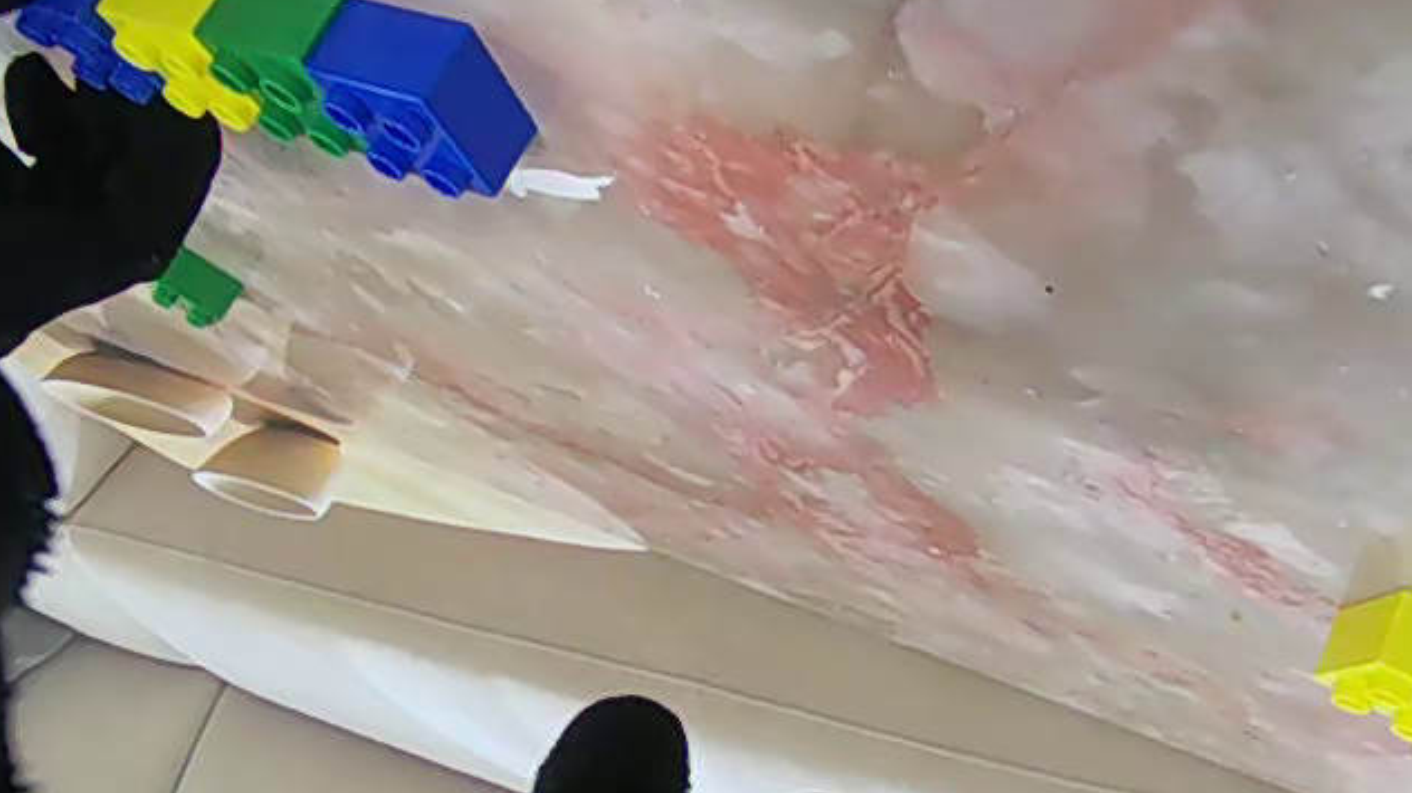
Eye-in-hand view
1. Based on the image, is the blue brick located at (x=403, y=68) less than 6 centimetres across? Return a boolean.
True
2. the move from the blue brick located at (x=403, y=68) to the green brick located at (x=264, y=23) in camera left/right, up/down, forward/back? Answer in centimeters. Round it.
left by 3, up by 1 and forward by 1
